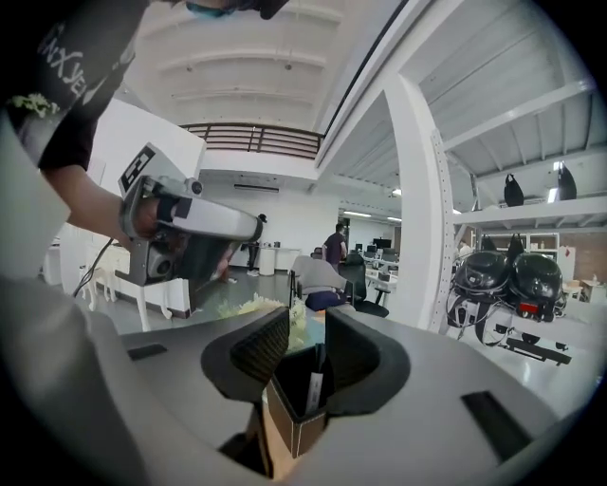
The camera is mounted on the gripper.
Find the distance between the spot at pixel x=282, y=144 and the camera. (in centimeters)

Around 296.2 centimeters.

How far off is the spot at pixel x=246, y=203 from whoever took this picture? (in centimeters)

Around 389.2 centimeters.

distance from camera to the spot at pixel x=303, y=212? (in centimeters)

Around 418.1 centimeters.

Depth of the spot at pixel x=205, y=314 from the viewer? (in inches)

Around 54.8 inches.

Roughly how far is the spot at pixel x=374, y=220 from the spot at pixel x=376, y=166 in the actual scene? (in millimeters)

Around 3180 millimeters.

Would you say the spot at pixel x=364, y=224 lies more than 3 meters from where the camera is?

Yep.

